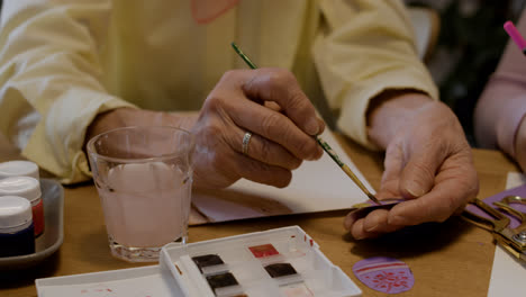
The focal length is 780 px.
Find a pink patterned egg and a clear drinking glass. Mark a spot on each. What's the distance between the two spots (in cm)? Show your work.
Pink patterned egg: pixel (384, 275), depth: about 53.7 cm
Clear drinking glass: pixel (143, 188), depth: about 53.8 cm
Gap in the image plane: about 17.7 cm
Depth gap = 53.8 - 53.7 = 0.1 cm
Straight-line distance = sqrt(gap in the image plane^2 + depth gap^2) = sqrt(17.7^2 + 0.1^2) = 17.7 cm
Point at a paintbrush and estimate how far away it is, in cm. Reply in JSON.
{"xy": [320, 142], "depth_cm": 59.7}
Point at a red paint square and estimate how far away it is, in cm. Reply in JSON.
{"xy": [263, 250], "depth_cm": 52.9}
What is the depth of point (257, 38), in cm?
87.9
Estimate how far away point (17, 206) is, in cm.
51.0
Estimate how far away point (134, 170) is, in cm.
53.4
